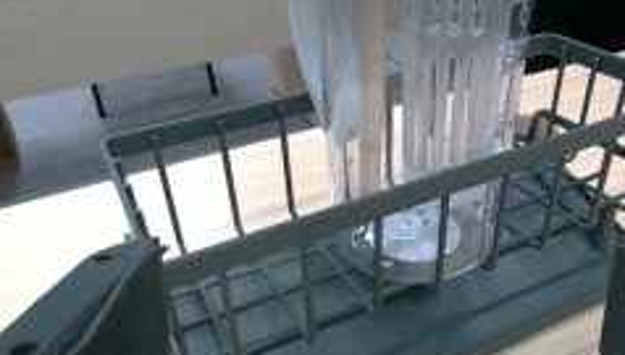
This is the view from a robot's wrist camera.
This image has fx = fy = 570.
The camera sees the surface at (379, 330) at a depth of 24 cm.
The surface at (355, 53) is at a depth of 20 cm.
Measured point to point, the surface at (379, 330) and the surface at (295, 235) are 9 cm apart.
The surface at (408, 188) has a depth from the camera of 18 cm.
The surface at (98, 119) and the surface at (573, 227) sit about 201 cm from each other.
In camera coordinates, the surface at (387, 153) has a depth of 20 cm.
The surface at (295, 235) is at a depth of 17 cm.
The picture puts the surface at (573, 227) at a depth of 28 cm.
